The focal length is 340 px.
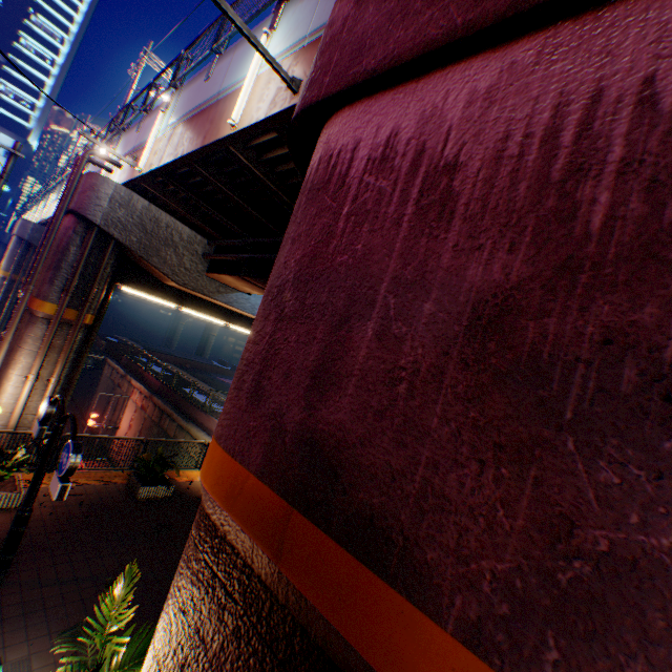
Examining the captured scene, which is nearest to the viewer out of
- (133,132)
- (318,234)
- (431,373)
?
(431,373)

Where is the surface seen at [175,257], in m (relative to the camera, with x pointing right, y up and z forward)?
(-5.73, 2.80, 12.03)

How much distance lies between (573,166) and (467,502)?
1.50 metres

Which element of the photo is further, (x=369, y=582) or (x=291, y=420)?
(x=291, y=420)

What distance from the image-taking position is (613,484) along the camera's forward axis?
3.61 ft

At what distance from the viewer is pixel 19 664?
5.09 meters

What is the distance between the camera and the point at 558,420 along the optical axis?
1.24 metres

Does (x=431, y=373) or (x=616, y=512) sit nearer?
(x=616, y=512)

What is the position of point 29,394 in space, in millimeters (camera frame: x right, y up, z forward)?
(-9109, -1734, 10000)

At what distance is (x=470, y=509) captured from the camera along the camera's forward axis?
1.34m

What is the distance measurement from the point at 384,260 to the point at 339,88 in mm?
1686

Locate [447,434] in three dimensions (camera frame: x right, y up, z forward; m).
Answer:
(0.49, -0.43, 1.48)

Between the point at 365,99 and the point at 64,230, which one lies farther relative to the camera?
the point at 64,230

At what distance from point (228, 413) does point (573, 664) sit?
2229 mm

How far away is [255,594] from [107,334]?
58220 mm

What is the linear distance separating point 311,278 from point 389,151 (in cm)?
98

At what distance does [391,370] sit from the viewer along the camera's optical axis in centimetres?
175

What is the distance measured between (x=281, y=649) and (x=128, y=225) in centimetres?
1226

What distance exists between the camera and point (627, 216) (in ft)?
4.22

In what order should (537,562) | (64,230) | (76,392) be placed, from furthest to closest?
(76,392) → (64,230) → (537,562)

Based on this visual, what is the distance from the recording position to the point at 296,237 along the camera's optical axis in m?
2.63

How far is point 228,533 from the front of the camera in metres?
2.23

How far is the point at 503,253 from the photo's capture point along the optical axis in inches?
60.9
